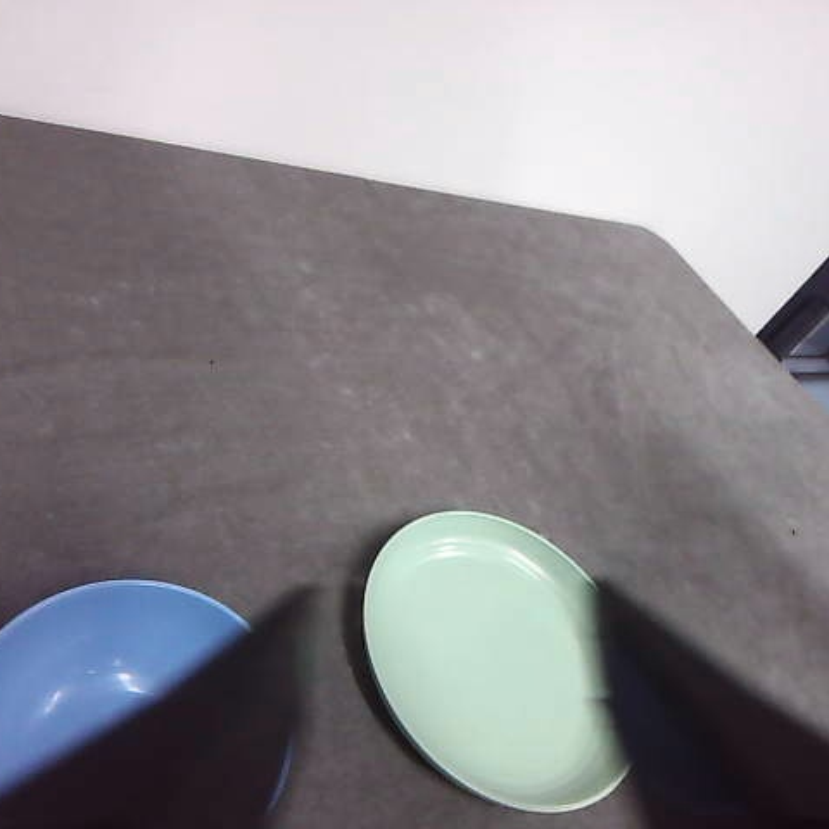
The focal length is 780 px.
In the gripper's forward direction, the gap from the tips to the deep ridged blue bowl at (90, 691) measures 20 cm.
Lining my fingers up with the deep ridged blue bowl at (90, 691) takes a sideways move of 17 cm left.
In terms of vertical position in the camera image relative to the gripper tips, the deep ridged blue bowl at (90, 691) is further down.
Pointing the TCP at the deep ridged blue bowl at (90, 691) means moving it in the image down.
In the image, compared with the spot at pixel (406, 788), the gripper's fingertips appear higher.
